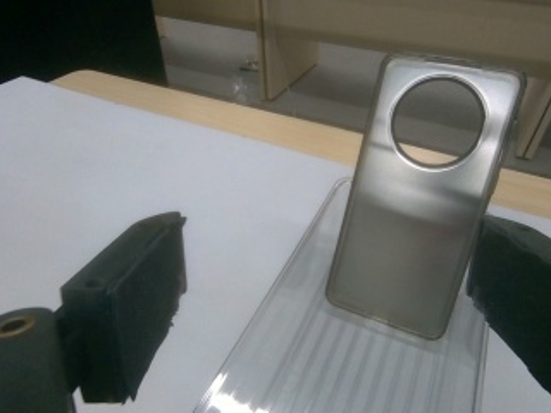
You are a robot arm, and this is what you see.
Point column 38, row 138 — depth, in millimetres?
445 millimetres

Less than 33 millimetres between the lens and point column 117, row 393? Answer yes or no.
no

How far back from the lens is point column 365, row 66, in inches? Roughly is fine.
87 inches

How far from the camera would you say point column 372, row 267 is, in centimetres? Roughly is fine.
24 centimetres

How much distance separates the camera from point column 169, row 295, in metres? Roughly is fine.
0.09 metres

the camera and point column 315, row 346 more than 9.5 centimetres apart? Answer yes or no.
yes

